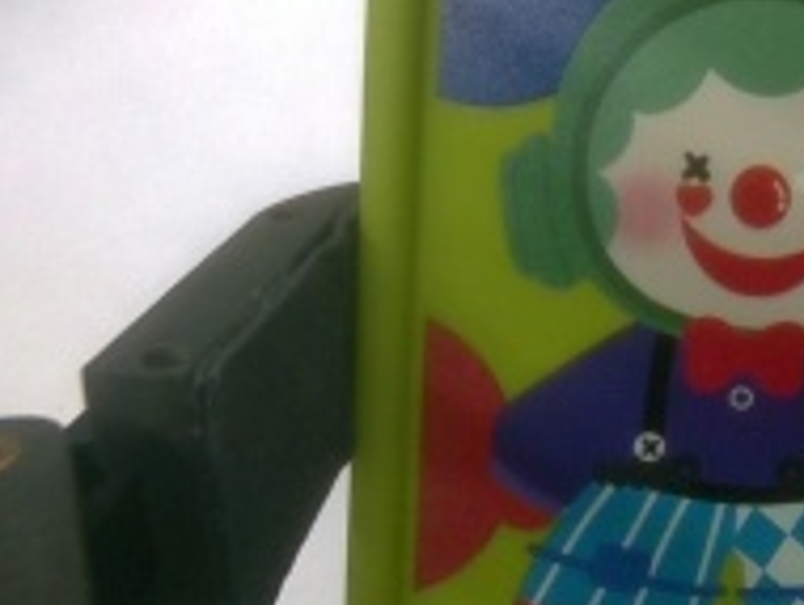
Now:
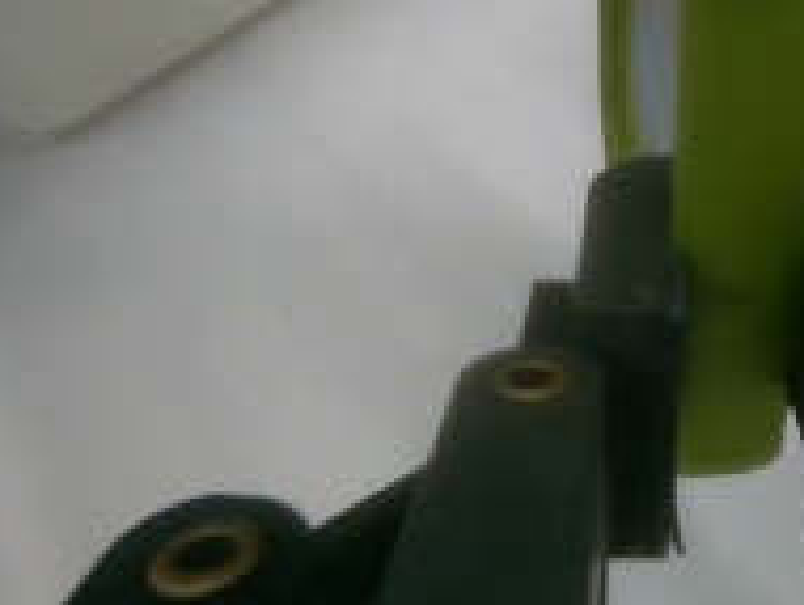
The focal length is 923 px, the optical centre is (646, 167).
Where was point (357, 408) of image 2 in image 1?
[20, 379]
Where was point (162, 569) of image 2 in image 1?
on the gripper
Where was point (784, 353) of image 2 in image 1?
moved
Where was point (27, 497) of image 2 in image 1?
out of view
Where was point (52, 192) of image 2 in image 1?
out of view
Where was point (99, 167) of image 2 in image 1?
out of view
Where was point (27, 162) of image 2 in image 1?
out of view
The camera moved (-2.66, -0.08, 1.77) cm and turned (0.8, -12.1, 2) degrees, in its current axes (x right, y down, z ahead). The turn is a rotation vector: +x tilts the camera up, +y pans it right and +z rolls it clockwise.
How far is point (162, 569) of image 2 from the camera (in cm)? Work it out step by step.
Match in image 1: it moves with the camera, so can't triangulate
Depth ≈ 5.5 cm
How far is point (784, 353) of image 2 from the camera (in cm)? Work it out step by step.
Match in image 1: it moved, so can't triangulate
Depth ≈ 9.3 cm
